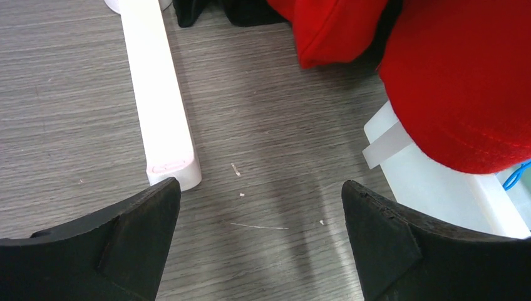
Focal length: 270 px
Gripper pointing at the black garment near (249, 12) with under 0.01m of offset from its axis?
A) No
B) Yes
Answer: A
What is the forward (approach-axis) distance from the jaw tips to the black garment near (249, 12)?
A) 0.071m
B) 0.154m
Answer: B
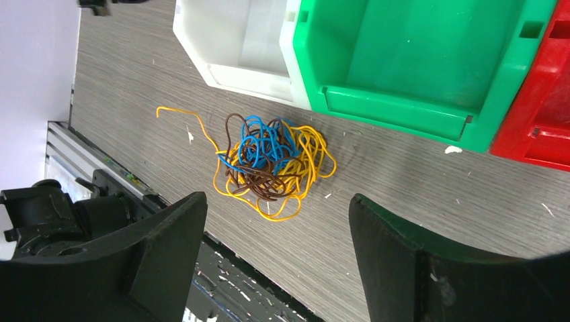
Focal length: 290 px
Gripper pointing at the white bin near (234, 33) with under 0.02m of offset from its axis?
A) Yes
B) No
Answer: B
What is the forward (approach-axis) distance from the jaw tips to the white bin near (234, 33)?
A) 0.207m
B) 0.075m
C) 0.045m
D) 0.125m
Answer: A
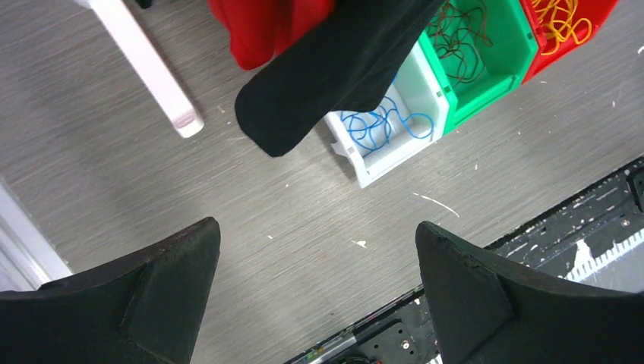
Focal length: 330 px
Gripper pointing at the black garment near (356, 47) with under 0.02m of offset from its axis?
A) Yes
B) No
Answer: B
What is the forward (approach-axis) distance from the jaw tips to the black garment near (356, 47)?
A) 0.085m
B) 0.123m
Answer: A
